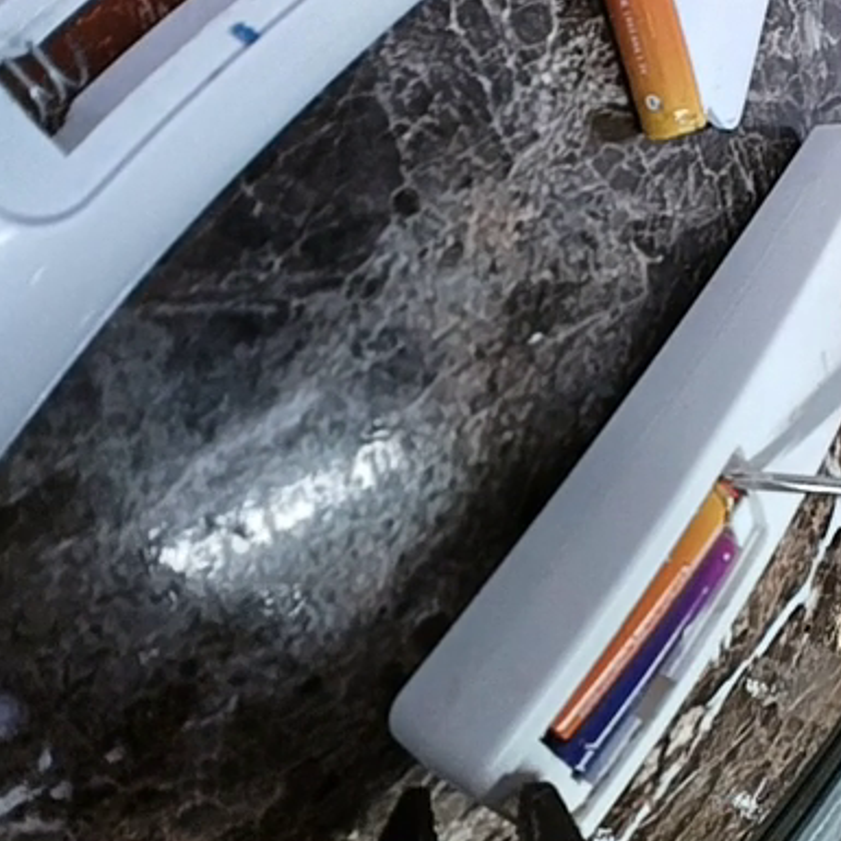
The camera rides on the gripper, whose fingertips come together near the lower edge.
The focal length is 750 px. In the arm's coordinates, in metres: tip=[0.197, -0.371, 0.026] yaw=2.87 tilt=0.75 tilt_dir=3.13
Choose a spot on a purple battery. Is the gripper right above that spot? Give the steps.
Purple battery: at (579, 752)
Where the gripper would land: (415, 767)
Gap right in the image ≈ 0.014 m
Gap up in the image ≈ 0.007 m
Image right, in the arm's axes = (cos(yaw), sin(yaw)) = (cos(2.87), sin(2.87)) = (-0.963, 0.268)
Image up, in the arm's axes = (-sin(yaw), cos(yaw)) = (-0.268, -0.963)
Move = gap right * image right + gap up * image up = 0.014 * (-0.963, 0.268) + 0.007 * (-0.268, -0.963) = (-0.015, -0.003) m
Goal = tip + move = (0.197, -0.371) + (-0.015, -0.003) = (0.182, -0.374) m
Distance to move = sqrt((-0.015)^2 + (-0.003)^2) = 0.015 m
Lined up (within 0.02 m)? 0.015 < 0.02, so yes
